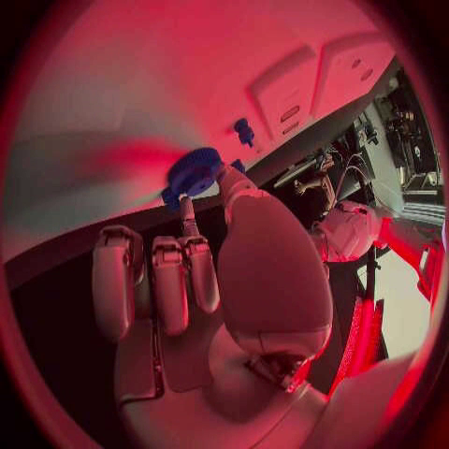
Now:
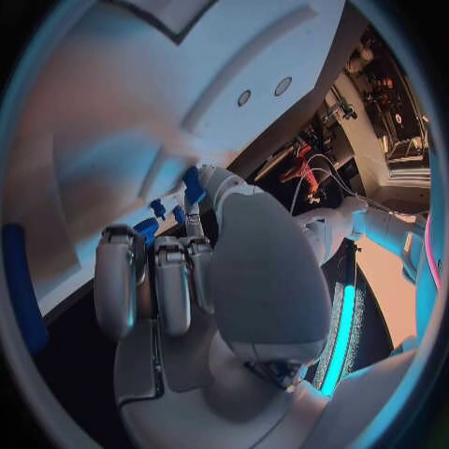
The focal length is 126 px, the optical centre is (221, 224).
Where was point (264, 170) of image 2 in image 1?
[284, 178]
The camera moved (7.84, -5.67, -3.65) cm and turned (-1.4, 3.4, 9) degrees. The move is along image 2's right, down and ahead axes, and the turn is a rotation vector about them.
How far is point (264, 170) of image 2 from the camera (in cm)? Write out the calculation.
Same point in image 1: (284, 178)
Lens distortion: too large to triangulate
Depth by eye ≈ 149.3 cm
